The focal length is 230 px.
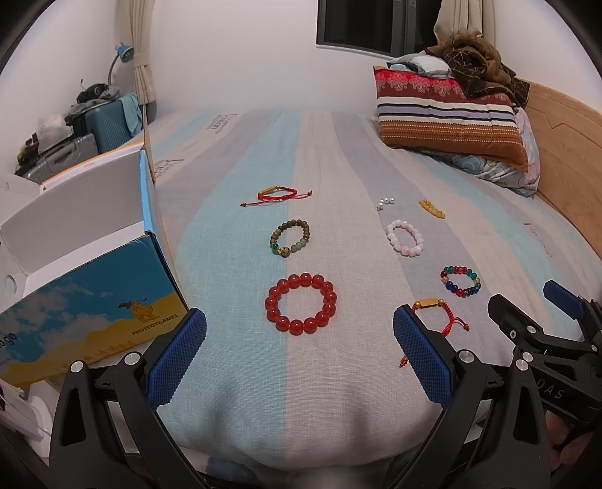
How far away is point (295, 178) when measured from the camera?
47.6 centimetres

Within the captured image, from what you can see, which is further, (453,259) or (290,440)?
(453,259)

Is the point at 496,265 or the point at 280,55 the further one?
the point at 280,55

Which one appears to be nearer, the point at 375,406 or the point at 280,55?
the point at 375,406

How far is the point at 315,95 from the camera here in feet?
3.50

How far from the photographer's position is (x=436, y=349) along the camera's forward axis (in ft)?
0.23

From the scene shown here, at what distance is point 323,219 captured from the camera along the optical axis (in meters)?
0.35

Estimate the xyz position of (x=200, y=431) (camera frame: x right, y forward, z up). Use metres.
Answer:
(-0.080, 0.129, -0.149)

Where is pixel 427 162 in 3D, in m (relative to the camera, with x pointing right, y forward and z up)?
(0.470, 0.714, 0.310)

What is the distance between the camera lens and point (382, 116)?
2.609ft

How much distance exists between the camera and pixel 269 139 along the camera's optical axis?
2.418ft

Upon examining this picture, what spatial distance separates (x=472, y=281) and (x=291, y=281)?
10.23 inches

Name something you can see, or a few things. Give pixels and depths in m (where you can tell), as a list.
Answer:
- red bead bracelet (301,302)
- open box (87,263)
- bed (338,150): 0.693 m

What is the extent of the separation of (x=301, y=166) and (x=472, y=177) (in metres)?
0.66

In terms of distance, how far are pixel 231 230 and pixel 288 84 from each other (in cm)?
111.3

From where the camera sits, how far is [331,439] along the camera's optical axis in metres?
0.13

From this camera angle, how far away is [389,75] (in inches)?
28.49

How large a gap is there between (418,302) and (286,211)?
0.23m
